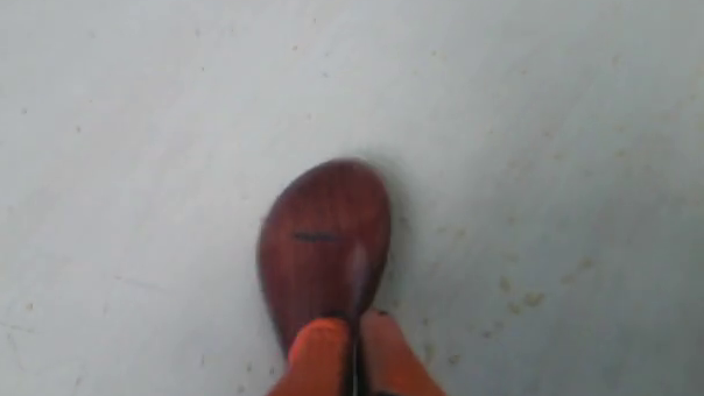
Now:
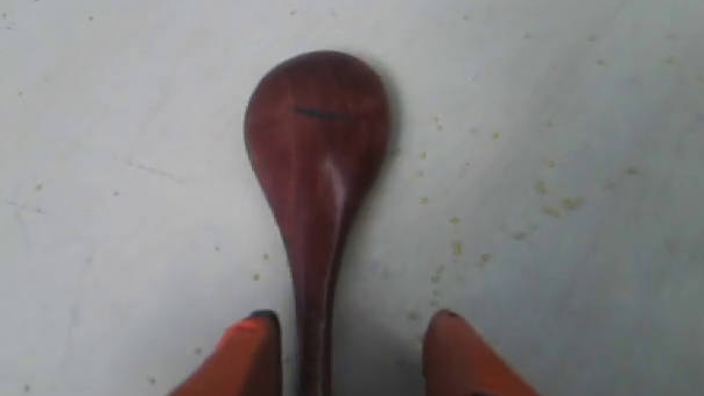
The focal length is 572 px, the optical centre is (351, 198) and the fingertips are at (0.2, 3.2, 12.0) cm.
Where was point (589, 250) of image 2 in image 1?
[551, 346]
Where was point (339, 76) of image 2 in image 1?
[335, 194]
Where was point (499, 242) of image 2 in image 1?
[469, 341]
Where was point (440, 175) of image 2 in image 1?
[412, 275]
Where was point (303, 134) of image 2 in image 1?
[300, 257]
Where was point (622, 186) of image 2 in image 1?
[579, 281]
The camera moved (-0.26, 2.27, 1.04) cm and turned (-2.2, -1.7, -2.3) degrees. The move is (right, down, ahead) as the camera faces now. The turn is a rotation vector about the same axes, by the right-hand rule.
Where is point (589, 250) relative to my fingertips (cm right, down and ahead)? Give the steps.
Match in image 1: (551, 346)
Lens distortion: small
Without the rotation = (551, 346) rotated by (2.2, 1.7, 2.3) degrees = (563, 332)
Parallax in y = 332 − 250 = 82 px
Pixels from centre = 332 − 198 = 134 px
Depth = (focal length × move down − pixels from centre × move ahead) / parallax = (572 × 2.27 − 134 × 1.04) / 82 = (1298.44 − 139.36) / 82 = 1159.08 / 82 = 14.1 cm
Right of the camera = (x − centre x) × depth / focal length = (589 − 351) × 14.1 / 572 = 5.9 cm
Down from the camera = (y − centre y) × depth / focal length = (250 − 198) × 14.1 / 572 = 1.3 cm
From the fingertips = (right, down, depth) − fingertips = (5.9, 1.3, 14.1) − (0.2, 3.2, 12.0) = (5.7, -1.9, 2.1) cm
Between the fingers? no
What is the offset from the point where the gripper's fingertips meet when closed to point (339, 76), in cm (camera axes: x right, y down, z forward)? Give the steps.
Match in image 1: (335, 194)
Lens distortion: small
Without the rotation = (335, 194) rotated by (2.2, 1.7, 2.3) degrees = (353, 172)
Parallax in y = 172 − 76 = 96 px
Pixels from centre = 172 − 198 = -26 px
Depth = (focal length × move down − pixels from centre × move ahead) / parallax = (572 × 2.27 − (-26) × 1.04) / 96 = (1298.44 − (-27.04)) / 96 = 1325.48 / 96 = 13.8 cm
Right of the camera = (x − centre x) × depth / focal length = (339 − 351) × 13.8 / 572 = -0.3 cm
Down from the camera = (y − centre y) × depth / focal length = (76 − 198) × 13.8 / 572 = -2.9 cm
From the fingertips = (right, down, depth) − fingertips = (-0.3, -2.9, 13.8) − (0.2, 3.2, 12.0) = (-0.5, -6.1, 1.8) cm
Between the fingers? no
